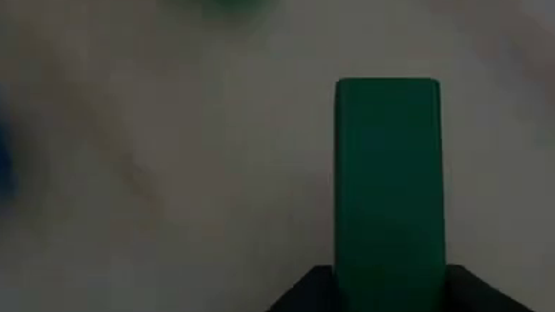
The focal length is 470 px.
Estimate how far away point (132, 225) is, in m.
0.135
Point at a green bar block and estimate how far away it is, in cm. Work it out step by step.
Position in the image: (391, 261)
Edge pixels: (335, 252), (444, 252)
Span in the image = 444 − 335 = 109 px
Physical span ≈ 2.1 cm
Depth = focal length × physical span / span in the image = 470 × 2.1 / 109 = 9.1 cm
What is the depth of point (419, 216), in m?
0.093
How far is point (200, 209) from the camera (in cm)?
13.8
